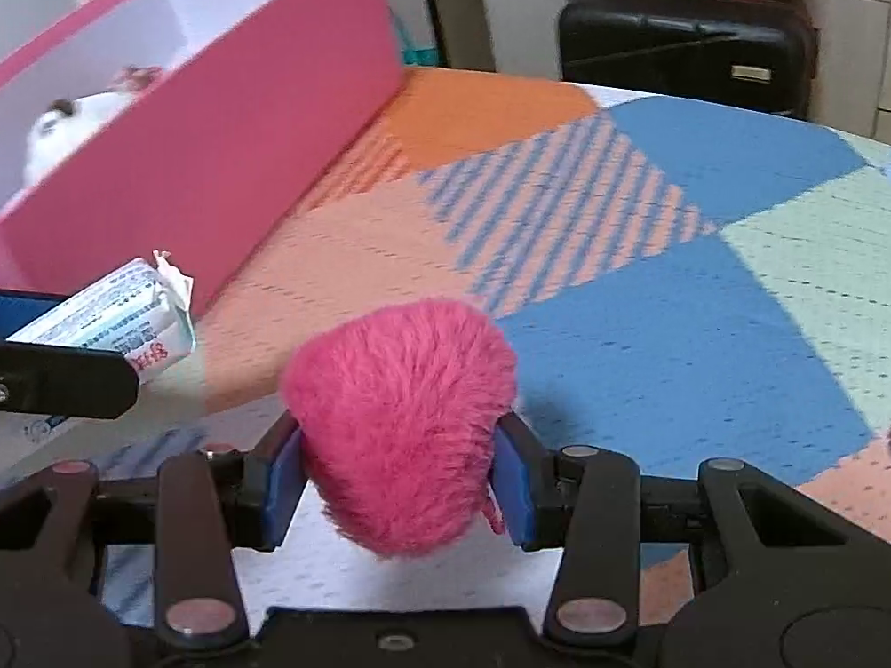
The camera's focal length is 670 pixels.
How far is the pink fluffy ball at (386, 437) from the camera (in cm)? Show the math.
Physical size: about 4.8 cm
Edge pixels: (306, 466), (516, 392)
Size in the image = sqrt((516 - 306)^2 + (466 - 392)^2) = 223 px
Depth = focal length * physical size / size in the image = 670 * 4.8 / 223 = 14.4 cm
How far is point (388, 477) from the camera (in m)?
0.13
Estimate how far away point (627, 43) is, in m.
0.79
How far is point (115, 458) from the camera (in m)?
0.26
